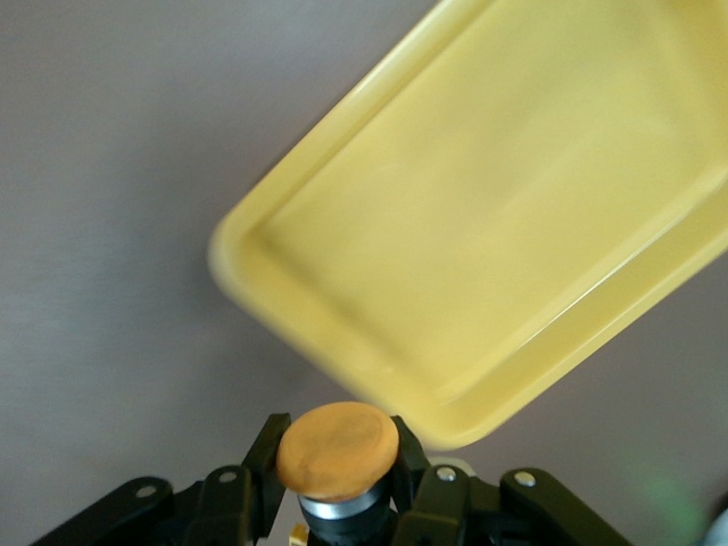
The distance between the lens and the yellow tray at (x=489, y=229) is 31.0 cm.
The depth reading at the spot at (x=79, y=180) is 25.5 cm.
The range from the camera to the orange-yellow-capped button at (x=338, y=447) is 13.3 cm.
